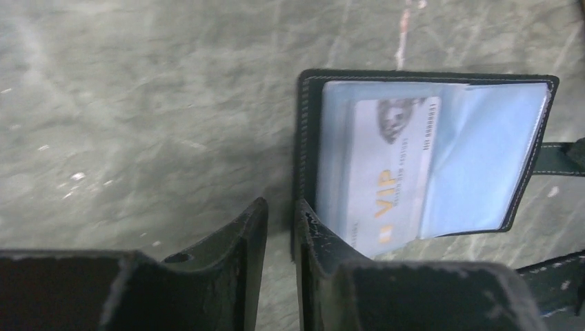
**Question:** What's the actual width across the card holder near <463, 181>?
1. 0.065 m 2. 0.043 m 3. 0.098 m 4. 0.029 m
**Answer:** 3.

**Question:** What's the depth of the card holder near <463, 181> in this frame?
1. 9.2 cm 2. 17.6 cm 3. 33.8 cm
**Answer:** 2.

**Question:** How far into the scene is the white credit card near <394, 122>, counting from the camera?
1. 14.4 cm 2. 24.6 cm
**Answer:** 1.

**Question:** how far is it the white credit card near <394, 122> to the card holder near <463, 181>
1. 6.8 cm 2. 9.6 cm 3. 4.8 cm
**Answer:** 1.

